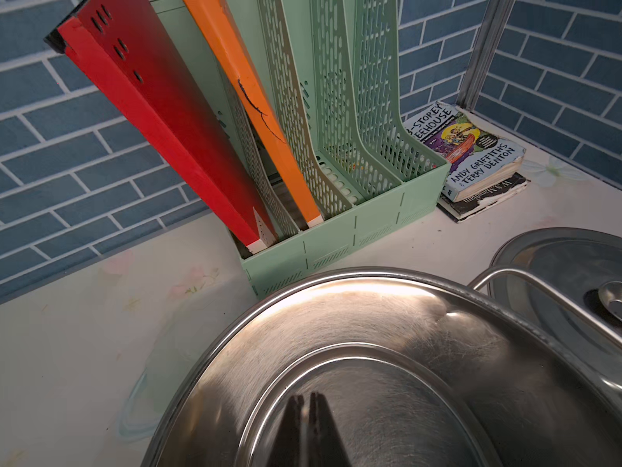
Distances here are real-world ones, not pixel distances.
Input: For the log: distance between the point at (615,267) and the point at (63,83)? A rough figure will do. Answer in a sentence.
Output: distance from the point at (615,267) to the point at (63,83) is roughly 74 cm
Input: Relative to the camera, is the point at (229,56) farther off than the point at (63,83)? True or false?
Output: false
Input: What is the distance between the camera and the point at (563,380)? A rough figure will do. Answer in a sentence.
Output: The depth of the point at (563,380) is 15 cm.
Input: depth check: the point at (589,201) beyond the point at (615,267)? True or false?
Output: true
Input: Taking 40 cm as the threshold, is the point at (408,90) beyond it from the camera? True or false?
Output: true
Input: Need depth of the point at (293,112) from the camera. A rough figure will do. Answer in a sentence.
Output: The point at (293,112) is at a depth of 42 cm.
